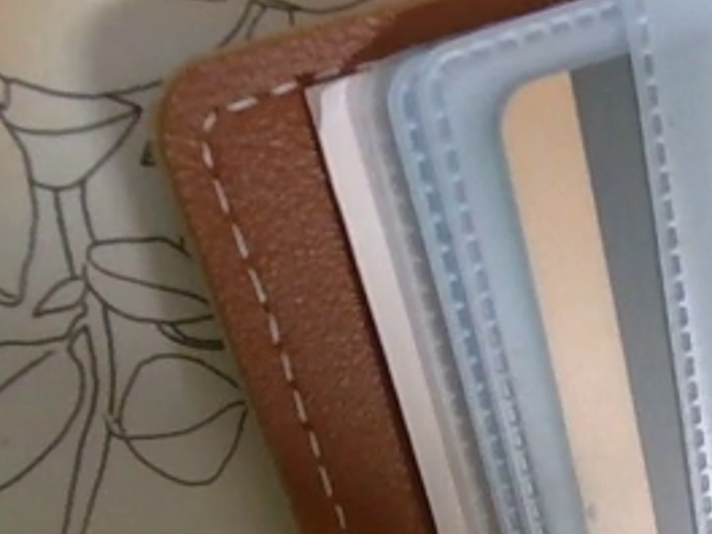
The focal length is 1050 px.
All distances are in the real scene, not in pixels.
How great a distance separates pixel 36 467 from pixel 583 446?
3.9cm

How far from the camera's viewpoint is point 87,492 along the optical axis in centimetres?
7.4

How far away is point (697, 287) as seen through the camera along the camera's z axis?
0.261 ft

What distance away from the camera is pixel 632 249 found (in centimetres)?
7.7

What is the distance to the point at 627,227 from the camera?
0.252 ft

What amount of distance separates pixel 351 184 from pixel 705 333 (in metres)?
0.031

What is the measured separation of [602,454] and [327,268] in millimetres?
26

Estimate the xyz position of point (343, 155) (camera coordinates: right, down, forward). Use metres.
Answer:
(-0.001, -0.007, 0.072)

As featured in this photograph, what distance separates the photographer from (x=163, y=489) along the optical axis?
0.250 feet

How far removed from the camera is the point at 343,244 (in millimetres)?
74

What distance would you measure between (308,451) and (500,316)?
0.66 inches

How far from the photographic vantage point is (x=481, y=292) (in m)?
0.074

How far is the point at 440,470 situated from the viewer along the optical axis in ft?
0.253

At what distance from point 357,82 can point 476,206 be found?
1.1 centimetres

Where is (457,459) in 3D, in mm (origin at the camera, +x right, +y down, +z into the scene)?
(7, 14, 77)

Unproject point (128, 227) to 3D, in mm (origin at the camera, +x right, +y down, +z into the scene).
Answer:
(-15, -2, 74)

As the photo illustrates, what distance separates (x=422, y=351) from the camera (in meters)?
0.075
